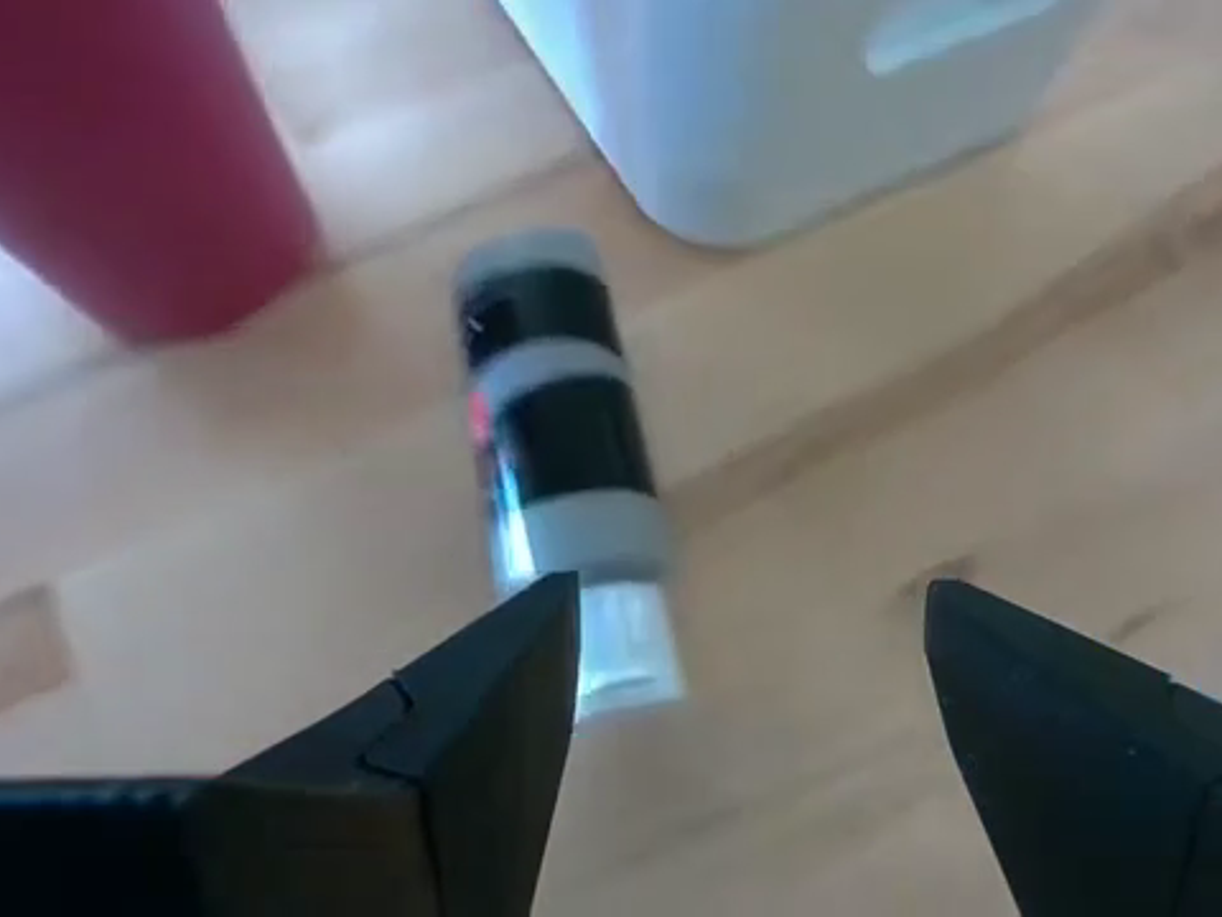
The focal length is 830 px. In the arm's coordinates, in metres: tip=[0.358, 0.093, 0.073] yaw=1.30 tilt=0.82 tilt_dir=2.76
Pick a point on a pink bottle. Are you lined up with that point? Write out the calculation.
Pink bottle: at (64, 110)
Where the gripper would land if lowered vertically: (693, 702)
Gap right in the picture ≈ -0.111 m
Gap up in the picture ≈ 0.078 m
Picture right, in the arm's axes = (cos(yaw), sin(yaw)) = (cos(1.30), sin(1.30)) = (0.267, 0.964)
Picture up, in the arm's axes = (-sin(yaw), cos(yaw)) = (-0.964, 0.267)
Move = gap right × picture right + gap up × picture up = -0.111 × (0.267, 0.964) + 0.078 × (-0.964, 0.267) = (-0.105, -0.086) m
New position = tip + move = (0.358, 0.093) + (-0.105, -0.086) = (0.253, 0.007) m
Length of the move = √((-0.105)² + (-0.086)²) = 0.136 m
Lined up (within 0.02 m)? 0.136 ≥ 0.02, so no
